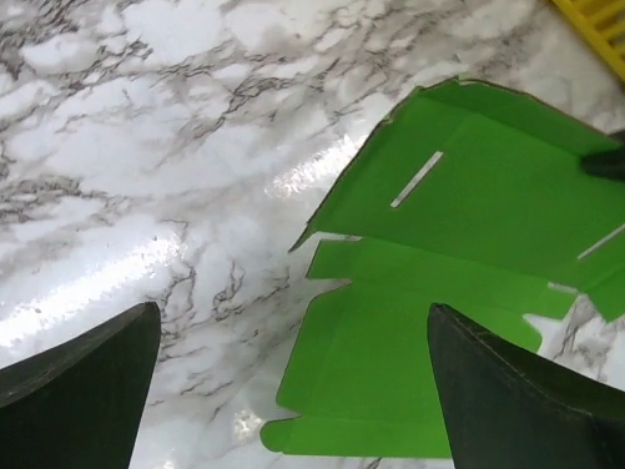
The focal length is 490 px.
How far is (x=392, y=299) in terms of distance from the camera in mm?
254

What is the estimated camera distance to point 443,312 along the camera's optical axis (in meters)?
0.13

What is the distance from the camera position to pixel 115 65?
28.4cm

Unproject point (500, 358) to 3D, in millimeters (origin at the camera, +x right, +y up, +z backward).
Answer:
(38, -25, -96)

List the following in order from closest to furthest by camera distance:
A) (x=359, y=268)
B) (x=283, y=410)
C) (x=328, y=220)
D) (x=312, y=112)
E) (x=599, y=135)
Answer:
(x=599, y=135) < (x=328, y=220) < (x=359, y=268) < (x=283, y=410) < (x=312, y=112)

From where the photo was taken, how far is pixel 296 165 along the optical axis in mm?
301

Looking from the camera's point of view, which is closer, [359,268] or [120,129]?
[359,268]

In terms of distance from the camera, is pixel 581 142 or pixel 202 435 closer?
pixel 581 142

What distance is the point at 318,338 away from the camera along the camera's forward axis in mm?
261

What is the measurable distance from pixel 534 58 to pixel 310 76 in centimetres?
16.4

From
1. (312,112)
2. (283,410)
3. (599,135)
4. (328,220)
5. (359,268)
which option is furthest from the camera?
(312,112)

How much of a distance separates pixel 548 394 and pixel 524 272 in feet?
0.64

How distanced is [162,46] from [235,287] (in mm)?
148

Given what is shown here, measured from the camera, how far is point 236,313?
28.5cm

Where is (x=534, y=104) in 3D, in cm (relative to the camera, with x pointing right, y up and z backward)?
(7.3, 4.3, -16.2)

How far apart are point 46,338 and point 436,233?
213 mm

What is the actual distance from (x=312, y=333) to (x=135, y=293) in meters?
0.10

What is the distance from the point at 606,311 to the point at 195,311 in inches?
9.34

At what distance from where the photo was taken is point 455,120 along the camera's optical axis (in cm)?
17.3

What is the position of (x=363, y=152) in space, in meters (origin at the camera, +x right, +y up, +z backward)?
(0.019, 0.030, -0.182)

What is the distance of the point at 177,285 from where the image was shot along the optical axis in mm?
280

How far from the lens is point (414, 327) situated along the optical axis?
10.36 inches

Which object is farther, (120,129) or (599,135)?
(120,129)
